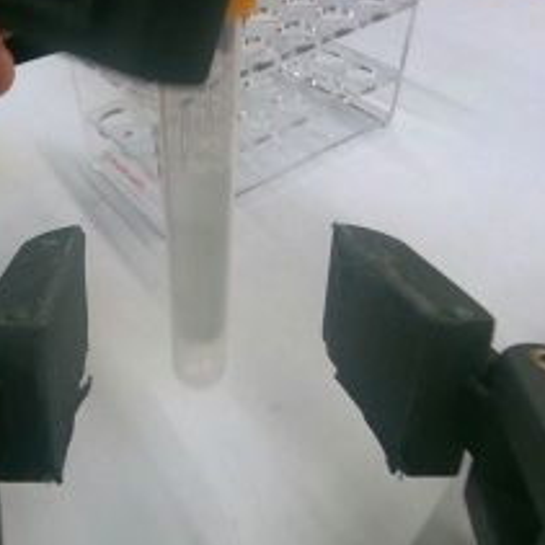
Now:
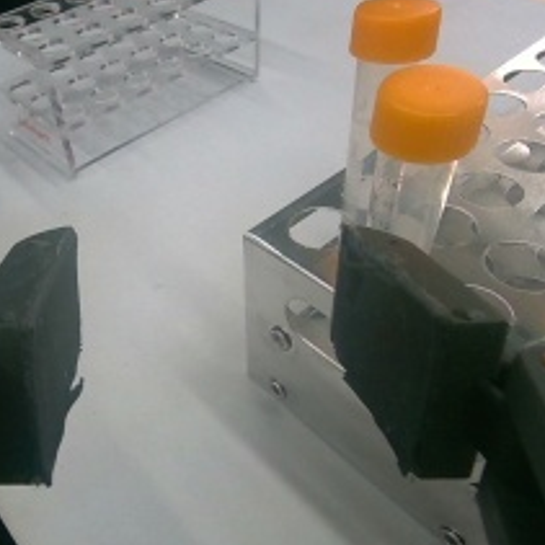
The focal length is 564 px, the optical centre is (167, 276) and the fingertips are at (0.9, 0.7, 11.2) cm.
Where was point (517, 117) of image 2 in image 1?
out of view
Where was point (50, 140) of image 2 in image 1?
[141, 185]
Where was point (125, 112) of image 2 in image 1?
[232, 156]
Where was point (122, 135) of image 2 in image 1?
[226, 182]
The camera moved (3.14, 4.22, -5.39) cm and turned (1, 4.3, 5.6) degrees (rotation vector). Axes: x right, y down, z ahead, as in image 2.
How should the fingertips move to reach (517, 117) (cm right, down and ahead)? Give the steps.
Match in image 1: out of view, so can't triangulate
Depth by eye ≈ 19.3 cm
Right of the camera = (x - centre x) × depth / focal length = (517 - 167) × 19.3 / 564 = 12.0 cm
Down from the camera = (y - centre y) × depth / focal length = (117 - 276) × 19.3 / 564 = -5.4 cm
Offset = (right, down, depth) - fingertips = (12.0, -5.4, 19.3) - (0.9, 0.7, 11.2) = (11.1, -6.1, 8.1) cm
Between the fingers? no
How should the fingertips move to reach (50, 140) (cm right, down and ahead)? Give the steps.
Match in image 1: (141, 185)
Lens distortion: small
With the camera's turn undone = (141, 185) rotated by (-1, -4.3, -5.6) degrees = (90, 200)
Disparity in y = 200 - 140 = 60 px
Pixels from centre = 200 - 276 = -76 px
Depth = (focal length × move down - pixels from centre × move ahead) / disparity = (564 × 4.22 - (-76) × (-5.39)) / 60 = (2380.08 - 409.64) / 60 = 1970.44 / 60 = 32.8 cm
Right of the camera = (x - centre x) × depth / focal length = (50 - 167) × 32.8 / 564 = -6.8 cm
Down from the camera = (y - centre y) × depth / focal length = (140 - 276) × 32.8 / 564 = -7.9 cm
Offset = (right, down, depth) - fingertips = (-6.8, -7.9, 32.8) - (0.9, 0.7, 11.2) = (-7.7, -8.6, 21.6) cm
Between the fingers? no
